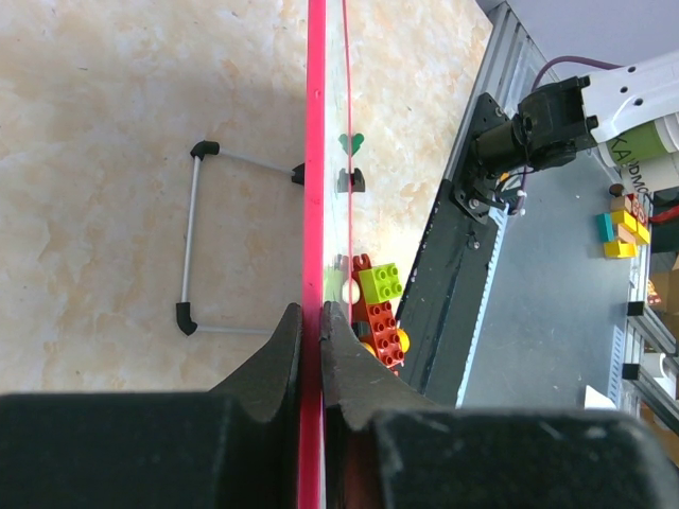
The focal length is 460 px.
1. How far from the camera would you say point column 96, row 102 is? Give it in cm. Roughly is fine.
33 centimeters
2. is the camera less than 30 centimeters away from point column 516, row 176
No
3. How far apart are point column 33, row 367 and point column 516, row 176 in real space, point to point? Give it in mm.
631 millimeters
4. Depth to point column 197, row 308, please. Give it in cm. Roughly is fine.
35 centimeters
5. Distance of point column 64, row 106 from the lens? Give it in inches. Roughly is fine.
12 inches
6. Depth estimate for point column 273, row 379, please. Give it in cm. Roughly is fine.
8 centimeters
